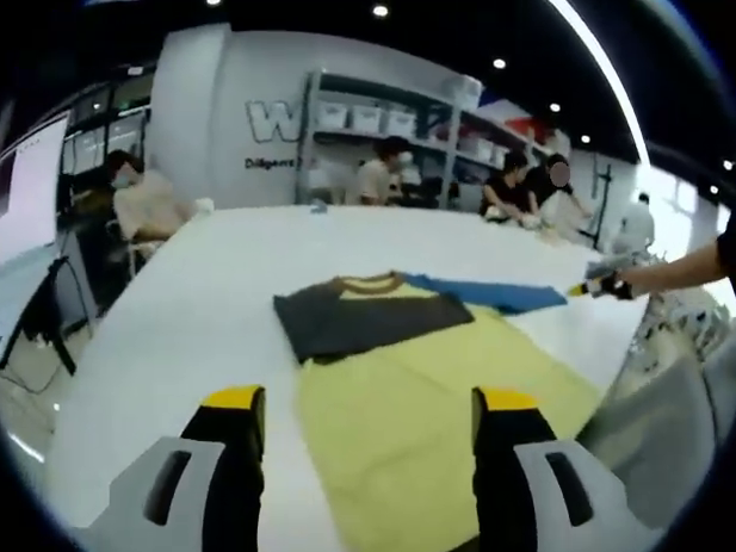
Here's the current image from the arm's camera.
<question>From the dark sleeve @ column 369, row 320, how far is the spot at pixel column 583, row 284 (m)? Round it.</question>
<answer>Approx. 0.49 meters.</answer>
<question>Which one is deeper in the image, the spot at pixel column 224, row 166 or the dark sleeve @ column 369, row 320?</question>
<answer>The spot at pixel column 224, row 166.</answer>
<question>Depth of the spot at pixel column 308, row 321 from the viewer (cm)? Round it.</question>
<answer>Approx. 34 centimeters.</answer>
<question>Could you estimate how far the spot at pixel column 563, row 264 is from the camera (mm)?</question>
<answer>Approx. 818 millimeters.</answer>
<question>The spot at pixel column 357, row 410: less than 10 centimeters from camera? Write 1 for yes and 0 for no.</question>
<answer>0</answer>
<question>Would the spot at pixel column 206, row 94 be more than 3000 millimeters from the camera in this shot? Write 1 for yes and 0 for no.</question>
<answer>0</answer>
